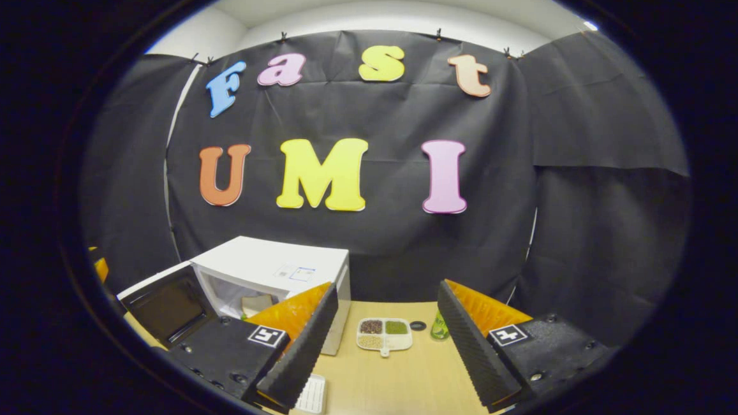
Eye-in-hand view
1. If you measured straight from the point at <497, 324> to the point at <527, 210> with a ruler, what would you get?
1: 172.2 centimetres 2: 44.3 centimetres 3: 87.4 centimetres
3
2. Does the camera see the point at <358, 260> at a greater distance than the point at <497, 324>?
1: No 2: Yes
2
3. Of the point at <527, 79> and the point at <484, 313>, which sits deeper in the scene?
1: the point at <484, 313> 2: the point at <527, 79>
2
4. depth from camera for the point at <488, 138>
1: 222.6 centimetres 2: 37.8 centimetres 3: 123.3 centimetres 4: 68.3 centimetres
4
